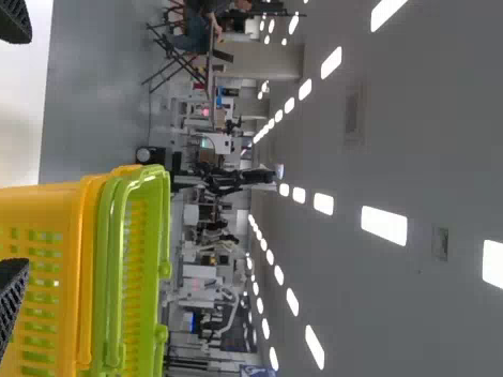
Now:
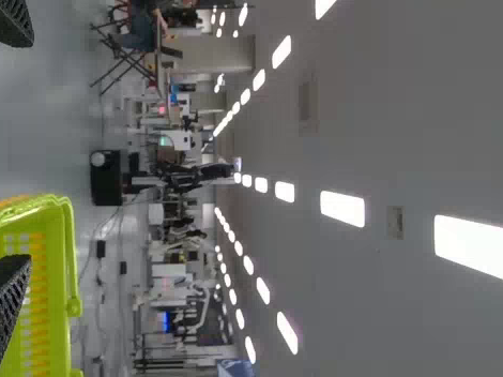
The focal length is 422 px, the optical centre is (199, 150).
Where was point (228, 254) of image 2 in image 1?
[259, 262]
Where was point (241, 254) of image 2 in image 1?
[272, 263]
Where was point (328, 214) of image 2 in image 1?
[368, 230]
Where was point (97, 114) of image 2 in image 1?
[145, 111]
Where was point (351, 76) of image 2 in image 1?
[403, 91]
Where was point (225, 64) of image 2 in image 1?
[271, 71]
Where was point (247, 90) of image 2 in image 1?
[292, 99]
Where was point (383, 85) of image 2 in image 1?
[437, 102]
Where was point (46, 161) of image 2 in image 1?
[97, 152]
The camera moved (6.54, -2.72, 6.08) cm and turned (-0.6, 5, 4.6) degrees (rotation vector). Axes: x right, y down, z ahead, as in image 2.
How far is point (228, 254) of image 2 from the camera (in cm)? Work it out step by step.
In image 1: (259, 262)
Lens distortion: small
Corrected for the turn = (259, 262) rotated by (0.6, -5, -4.6) degrees = (230, 253)
Shift in x = 230 - 228 = 2 px, too small to triangulate
Depth by eye ≈ 870.5 cm
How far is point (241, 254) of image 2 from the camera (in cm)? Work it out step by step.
In image 1: (272, 263)
Lens distortion: small
Corrected for the turn = (272, 263) rotated by (0.6, -5, -4.6) degrees = (243, 252)
Shift in x = 243 - 241 = 2 px, too small to triangulate
Depth by eye ≈ 866.1 cm
